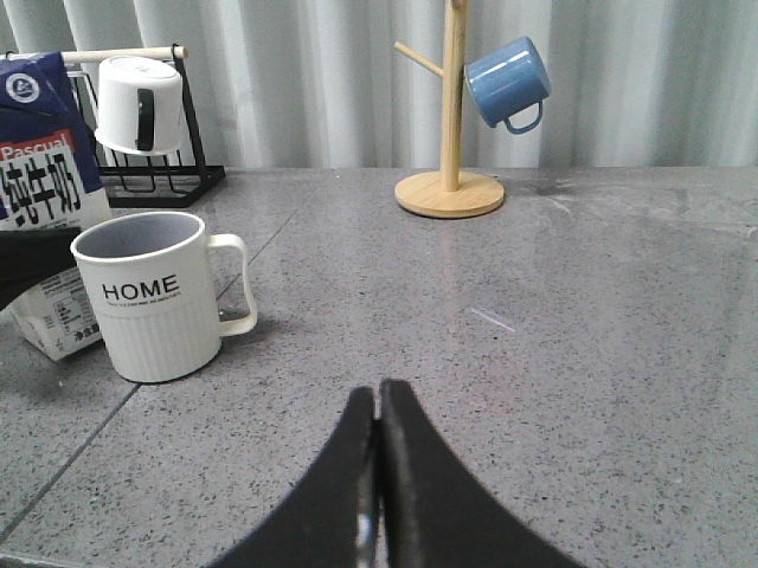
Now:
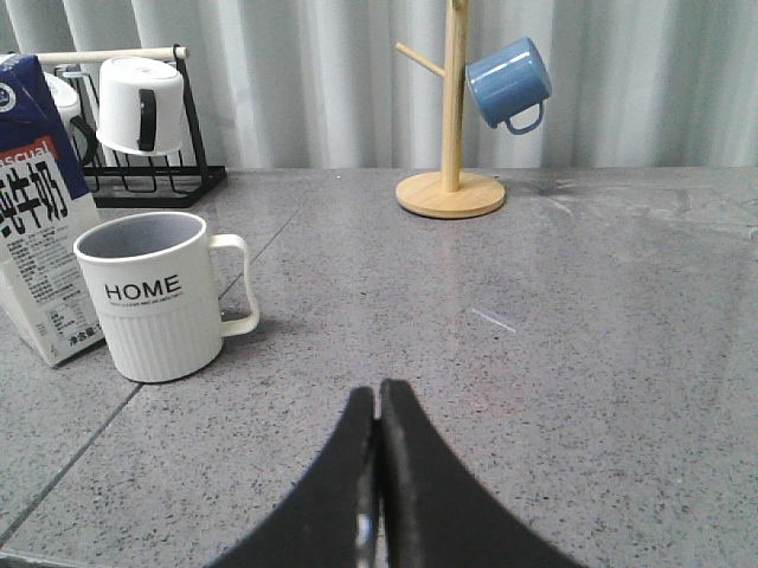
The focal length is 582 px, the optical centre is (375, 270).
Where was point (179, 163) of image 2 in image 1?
[178, 163]
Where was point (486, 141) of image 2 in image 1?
[485, 141]
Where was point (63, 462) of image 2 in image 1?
[60, 462]
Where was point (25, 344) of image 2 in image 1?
[26, 342]
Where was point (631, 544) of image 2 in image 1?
[631, 545]
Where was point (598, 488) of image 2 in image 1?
[597, 488]
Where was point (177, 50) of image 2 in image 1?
[175, 49]
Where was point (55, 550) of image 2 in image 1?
[51, 551]
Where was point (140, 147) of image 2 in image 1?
[139, 147]
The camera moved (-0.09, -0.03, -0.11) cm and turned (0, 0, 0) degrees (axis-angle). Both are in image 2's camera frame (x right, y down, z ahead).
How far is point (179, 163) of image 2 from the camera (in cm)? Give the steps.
Same point in image 1: (178, 163)
Lens distortion: small
Without the rotation = (178, 163) rotated by (0, 0, 0) degrees = (178, 163)
Parallax in x = 178 - 179 = -1 px, too small to triangulate
Depth by eye ≈ 82.9 cm
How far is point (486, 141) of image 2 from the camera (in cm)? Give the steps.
Same point in image 1: (485, 141)
Lens distortion: small
Without the rotation = (485, 141) rotated by (0, 0, 0) degrees = (485, 141)
Parallax in x = 485 - 486 = -1 px, too small to triangulate
Depth by eye ≈ 80.0 cm
